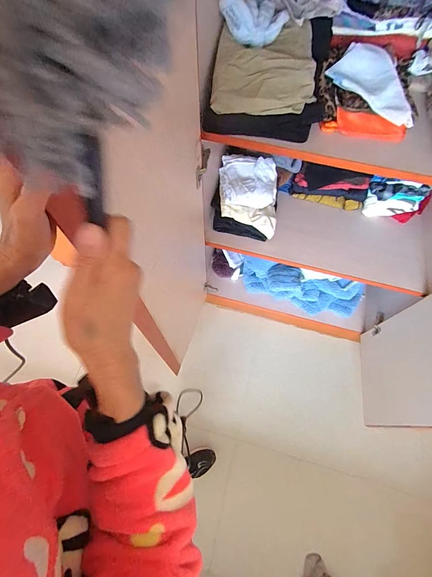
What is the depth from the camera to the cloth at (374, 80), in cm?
63.7
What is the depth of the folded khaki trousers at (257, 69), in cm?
59.8
